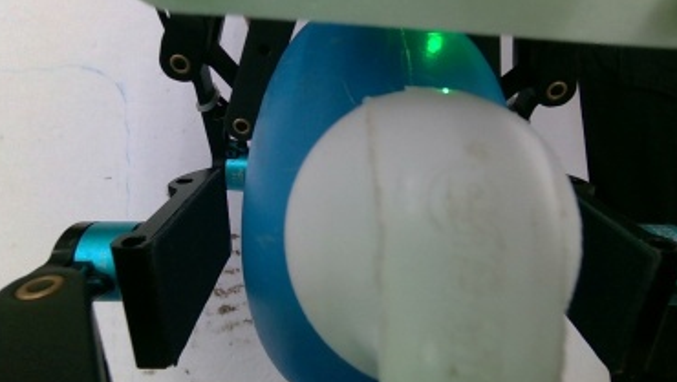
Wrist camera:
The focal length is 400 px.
**Where along the depth axis is the white cap located at x=430, y=238, counting from the camera (inches)? No need to be exact. Spell it out.**
Two inches.

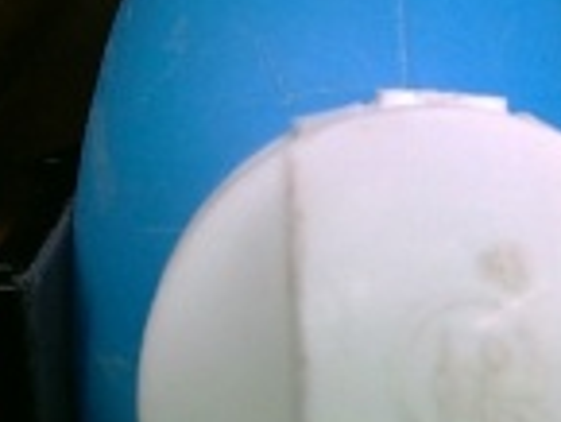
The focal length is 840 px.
**Where along the depth axis is the white cap located at x=377, y=230, counting from the camera (inches)? No need to be exact. Spell it out.**
Two inches.

